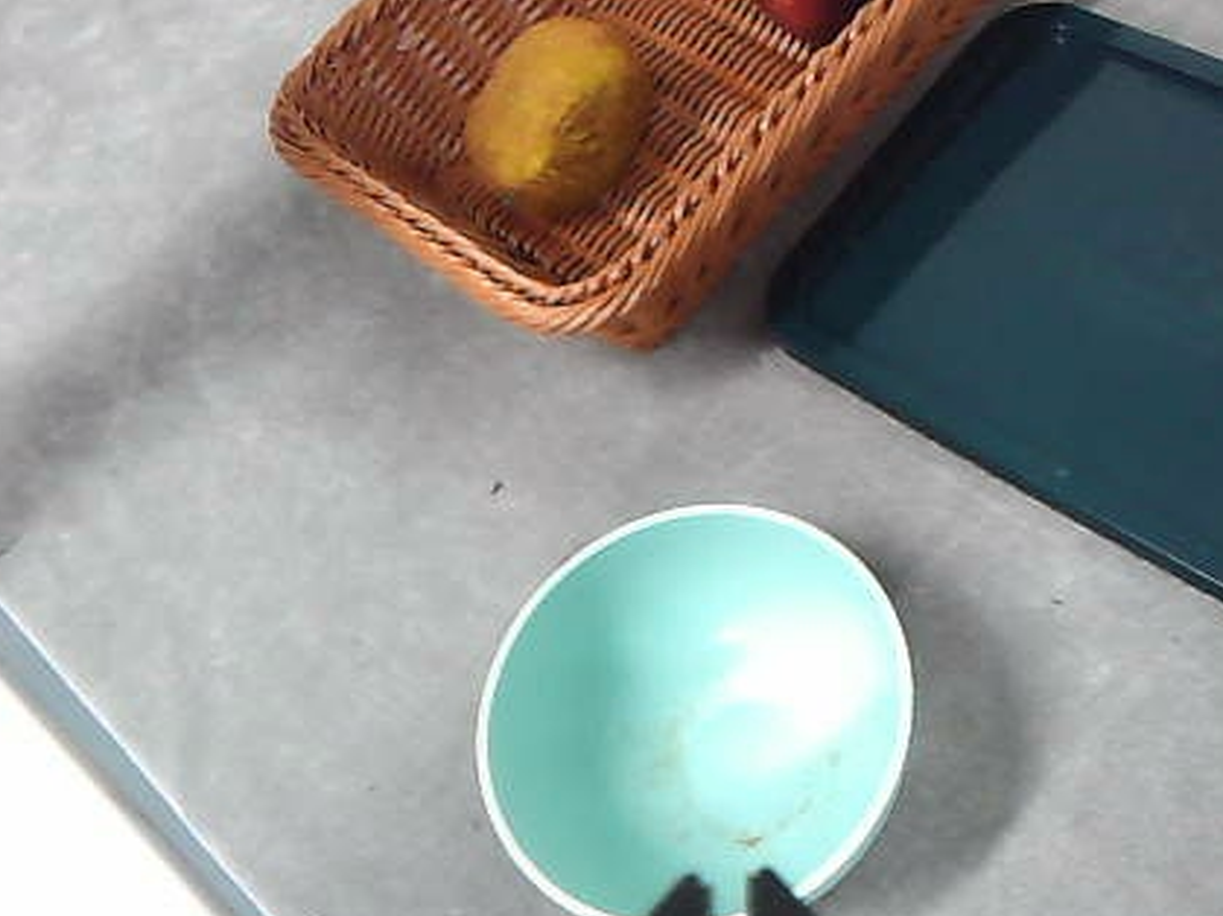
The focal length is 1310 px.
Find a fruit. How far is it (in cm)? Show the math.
Position in the image: (561, 109)
Opposite edges: (511, 196), (614, 29)
Span in pixels = sqrt((614 - 511)^2 + (196 - 29)^2) = 196 px
Physical span ≈ 6.9 cm
Depth = focal length * physical span / span in pixels = 1310 * 6.9 / 196 = 46.1 cm
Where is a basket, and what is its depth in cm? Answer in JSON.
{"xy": [690, 223], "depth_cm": 40.6}
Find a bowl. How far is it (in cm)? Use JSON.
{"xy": [696, 704], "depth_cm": 40.6}
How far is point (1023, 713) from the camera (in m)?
0.38
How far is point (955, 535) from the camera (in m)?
0.41
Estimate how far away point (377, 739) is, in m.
0.43
